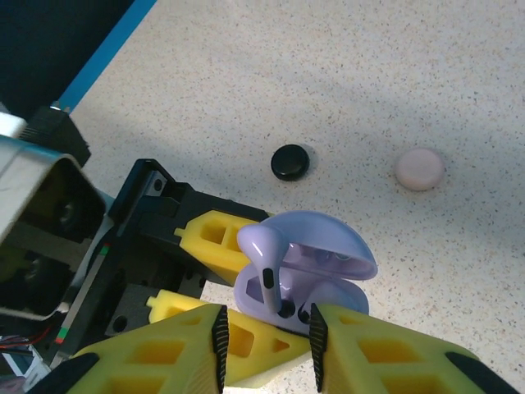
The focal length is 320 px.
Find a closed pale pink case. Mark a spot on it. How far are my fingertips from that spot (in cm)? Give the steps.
Where the fingertips would meet: pixel (268, 319), depth ≈ 9.3 cm
Closed pale pink case: pixel (420, 170), depth ≈ 34.8 cm
Ahead = object depth - fingertip depth = 34.8 - 9.3 = 25.5 cm
Right of the fingertips ≈ 16.9 cm
Down from the fingertips ≈ -6.7 cm
Distance = sqrt(ahead^2 + right^2 + down^2) = sqrt(25.5^2 + 16.9^2 + (-6.7)^2) = 31.3 cm
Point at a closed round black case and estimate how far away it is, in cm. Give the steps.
Position in the image: (289, 161)
Edges: (271, 162), (309, 162)
Size in pixels = 309 - 271 = 38 px
Physical size ≈ 4.8 cm
Distance = focal length * physical size / size in pixels = 320 * 4.8 / 38 = 40.4 cm
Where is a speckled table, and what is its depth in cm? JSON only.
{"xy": [394, 74], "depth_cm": 41.8}
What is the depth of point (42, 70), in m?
0.605
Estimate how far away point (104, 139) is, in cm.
54.8
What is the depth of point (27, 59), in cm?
58.0
